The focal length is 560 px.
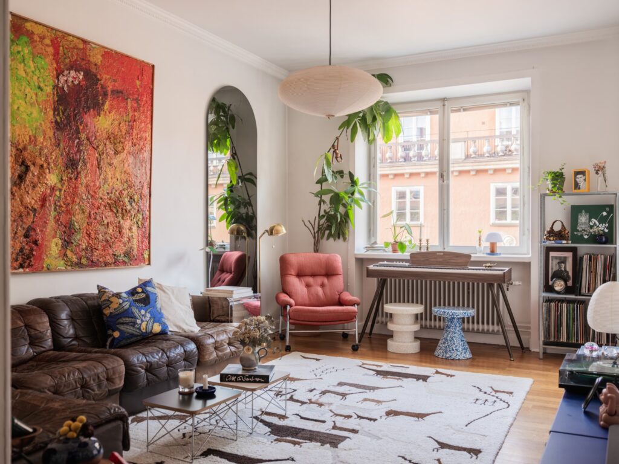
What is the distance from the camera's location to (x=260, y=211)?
19.7 ft

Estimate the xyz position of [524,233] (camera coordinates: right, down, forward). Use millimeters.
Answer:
(2259, 16, 5863)

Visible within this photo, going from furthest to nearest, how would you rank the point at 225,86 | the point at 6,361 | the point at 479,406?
the point at 225,86 > the point at 479,406 > the point at 6,361

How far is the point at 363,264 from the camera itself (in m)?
6.50

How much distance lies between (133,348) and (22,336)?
0.65 m

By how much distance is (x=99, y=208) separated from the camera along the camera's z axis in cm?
411

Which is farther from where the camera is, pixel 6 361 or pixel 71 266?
pixel 71 266

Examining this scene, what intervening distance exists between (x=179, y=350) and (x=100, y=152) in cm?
159

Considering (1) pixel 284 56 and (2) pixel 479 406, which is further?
(1) pixel 284 56

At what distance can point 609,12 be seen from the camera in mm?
4730

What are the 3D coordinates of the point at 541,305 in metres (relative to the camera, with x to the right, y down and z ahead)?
(2.13, 0.67, 5.12)

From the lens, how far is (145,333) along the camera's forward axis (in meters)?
3.79

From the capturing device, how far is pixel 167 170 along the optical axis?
482 centimetres

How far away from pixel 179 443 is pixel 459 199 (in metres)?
4.27

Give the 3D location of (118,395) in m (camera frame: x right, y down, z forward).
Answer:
(-1.15, 0.99, 3.36)

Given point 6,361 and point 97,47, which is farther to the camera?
point 97,47

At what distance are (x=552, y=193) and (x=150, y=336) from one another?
146 inches

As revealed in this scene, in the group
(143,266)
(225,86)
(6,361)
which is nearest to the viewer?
(6,361)

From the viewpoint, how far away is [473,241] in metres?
6.16

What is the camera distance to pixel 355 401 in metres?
3.79

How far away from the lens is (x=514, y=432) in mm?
3238

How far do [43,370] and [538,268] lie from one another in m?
4.29

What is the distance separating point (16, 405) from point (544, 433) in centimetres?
277
